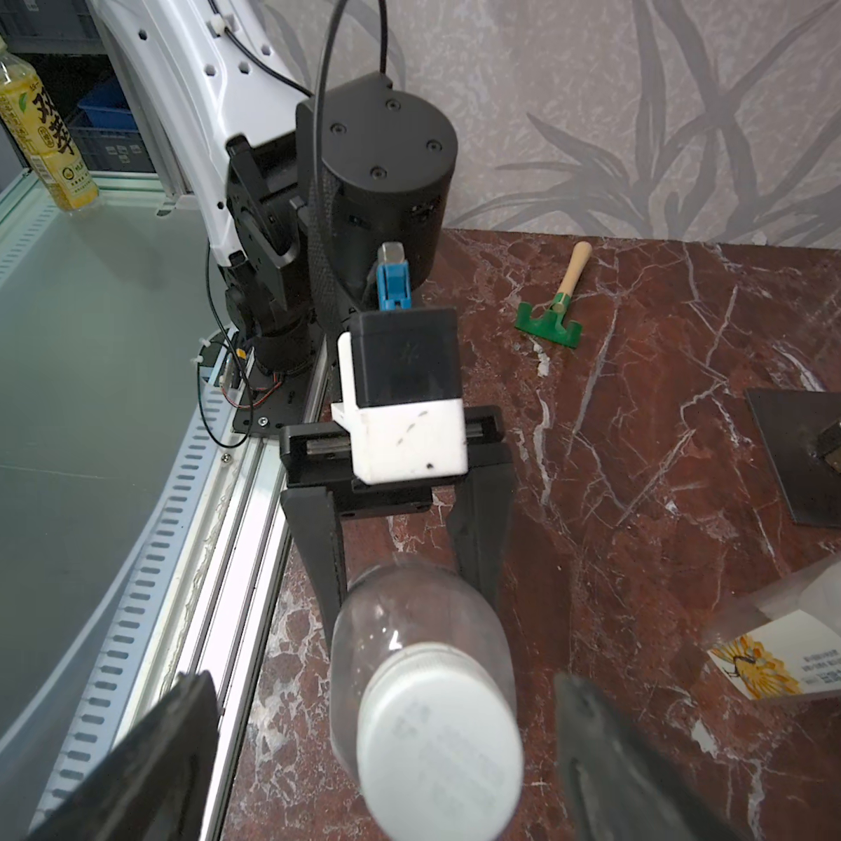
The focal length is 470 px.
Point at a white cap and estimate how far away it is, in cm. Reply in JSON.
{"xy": [440, 743], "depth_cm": 11.2}
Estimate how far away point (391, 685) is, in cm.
11.6
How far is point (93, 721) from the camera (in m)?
0.371
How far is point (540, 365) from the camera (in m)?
0.534
